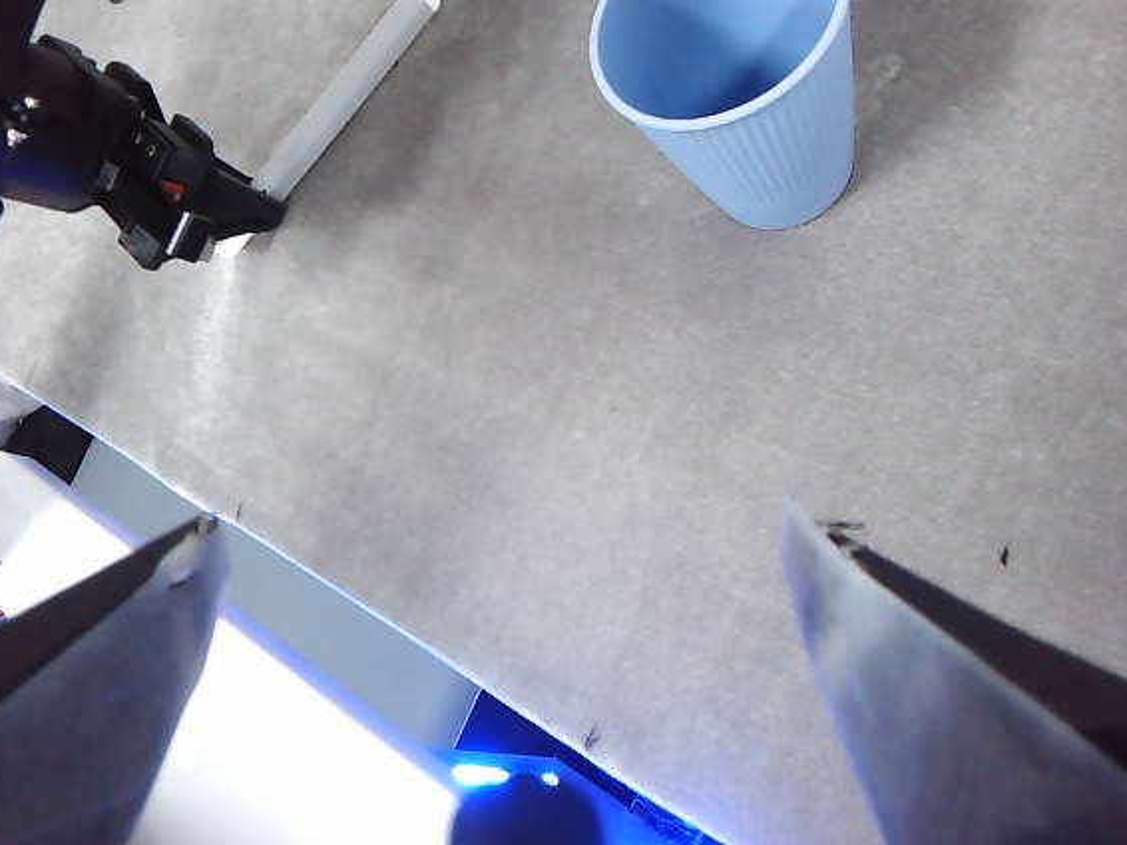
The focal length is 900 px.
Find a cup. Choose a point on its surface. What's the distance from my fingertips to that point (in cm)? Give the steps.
Where the fingertips would meet: pixel (510, 537), depth: about 13.4 cm
Cup: pixel (775, 158), depth: about 29.4 cm
Forward = object depth - fingertip depth = 29.4 - 13.4 = 16.0 cm
Right of the fingertips: about 8.6 cm
Down from the fingertips: about -9.3 cm
Distance = sqrt(forward^2 + right^2 + down^2) = sqrt(16.0^2 + 8.6^2 + (-9.3)^2) = 20.4 cm
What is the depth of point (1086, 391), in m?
0.298
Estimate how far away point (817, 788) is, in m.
0.305
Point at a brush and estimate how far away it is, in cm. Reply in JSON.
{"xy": [347, 88], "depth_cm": 50.6}
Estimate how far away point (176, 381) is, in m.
0.515
